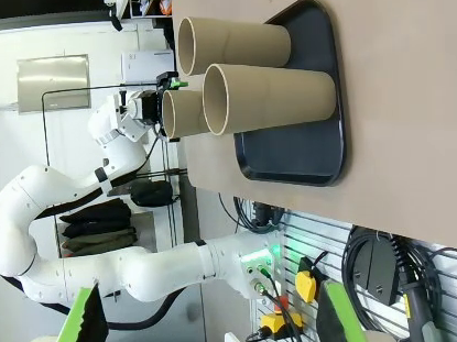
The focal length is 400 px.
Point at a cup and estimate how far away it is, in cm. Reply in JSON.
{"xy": [246, 98], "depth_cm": 43.6}
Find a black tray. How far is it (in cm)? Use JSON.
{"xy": [302, 153], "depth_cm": 58.5}
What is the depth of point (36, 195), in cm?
88.4
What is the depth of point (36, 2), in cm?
399.4
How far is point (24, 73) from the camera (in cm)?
386.8
